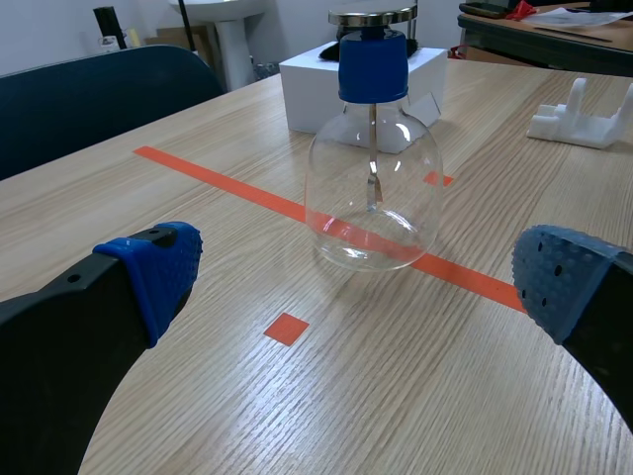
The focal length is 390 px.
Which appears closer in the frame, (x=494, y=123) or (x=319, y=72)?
(x=319, y=72)

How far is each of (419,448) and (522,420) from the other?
2.06 inches

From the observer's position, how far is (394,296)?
0.25 m

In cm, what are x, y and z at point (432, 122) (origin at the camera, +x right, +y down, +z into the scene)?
(13.4, -14.6, 46.2)

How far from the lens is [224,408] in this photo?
0.20 metres

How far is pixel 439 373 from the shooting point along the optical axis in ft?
0.68

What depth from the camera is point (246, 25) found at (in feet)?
7.84

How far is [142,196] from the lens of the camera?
0.38m

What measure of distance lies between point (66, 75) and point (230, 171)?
0.30 meters

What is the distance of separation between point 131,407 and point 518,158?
388mm

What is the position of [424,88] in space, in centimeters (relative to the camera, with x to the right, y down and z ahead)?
(11.3, -16.8, 41.6)

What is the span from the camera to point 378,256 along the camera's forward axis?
0.24 m

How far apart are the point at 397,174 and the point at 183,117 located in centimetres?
42.3

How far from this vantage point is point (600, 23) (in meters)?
0.79

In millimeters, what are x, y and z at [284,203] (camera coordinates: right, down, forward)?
(-32, -37, 350)

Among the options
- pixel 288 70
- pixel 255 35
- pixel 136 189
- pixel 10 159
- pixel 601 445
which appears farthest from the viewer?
pixel 255 35

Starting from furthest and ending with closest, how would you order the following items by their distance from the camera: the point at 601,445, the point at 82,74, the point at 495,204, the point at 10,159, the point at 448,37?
the point at 448,37 > the point at 82,74 > the point at 10,159 > the point at 495,204 > the point at 601,445

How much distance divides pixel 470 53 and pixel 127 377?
104.3cm

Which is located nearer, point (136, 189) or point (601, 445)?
point (601, 445)

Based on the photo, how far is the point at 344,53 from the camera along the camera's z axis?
207 mm

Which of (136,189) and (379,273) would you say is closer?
(379,273)

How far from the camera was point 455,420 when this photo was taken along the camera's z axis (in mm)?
186

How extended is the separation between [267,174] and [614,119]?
0.34 m
